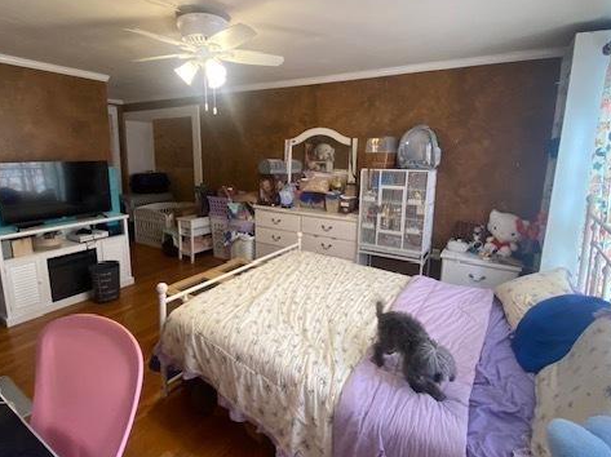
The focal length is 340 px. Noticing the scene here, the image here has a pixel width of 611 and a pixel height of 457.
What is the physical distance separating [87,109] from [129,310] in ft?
6.89

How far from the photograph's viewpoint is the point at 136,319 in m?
2.91

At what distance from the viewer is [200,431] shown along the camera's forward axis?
6.13 feet

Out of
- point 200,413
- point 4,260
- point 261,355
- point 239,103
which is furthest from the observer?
point 239,103

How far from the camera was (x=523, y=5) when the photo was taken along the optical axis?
71.5 inches

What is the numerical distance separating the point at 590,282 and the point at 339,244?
1934 mm

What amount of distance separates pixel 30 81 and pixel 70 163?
791mm

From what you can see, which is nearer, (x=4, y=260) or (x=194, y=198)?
(x=4, y=260)

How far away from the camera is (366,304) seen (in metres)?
2.07

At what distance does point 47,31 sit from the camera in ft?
6.76

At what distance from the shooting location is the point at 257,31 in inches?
83.0

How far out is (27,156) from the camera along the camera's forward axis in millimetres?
2940

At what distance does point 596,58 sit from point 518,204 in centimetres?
119

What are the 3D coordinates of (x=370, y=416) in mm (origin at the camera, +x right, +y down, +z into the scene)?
(234, 691, 1318)

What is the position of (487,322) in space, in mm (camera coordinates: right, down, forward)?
(967, 493, 1918)

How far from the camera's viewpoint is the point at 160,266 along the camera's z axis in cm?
412

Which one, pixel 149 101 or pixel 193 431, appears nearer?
pixel 193 431

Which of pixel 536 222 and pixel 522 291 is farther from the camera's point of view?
pixel 536 222

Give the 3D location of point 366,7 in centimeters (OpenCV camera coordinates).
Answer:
(32, -119, 178)

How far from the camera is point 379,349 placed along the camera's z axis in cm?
155

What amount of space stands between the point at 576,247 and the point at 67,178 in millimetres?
4162

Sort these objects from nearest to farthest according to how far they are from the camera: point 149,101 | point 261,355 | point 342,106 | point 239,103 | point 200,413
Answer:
point 261,355
point 200,413
point 342,106
point 239,103
point 149,101

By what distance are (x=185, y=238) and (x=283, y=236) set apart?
1.43 metres
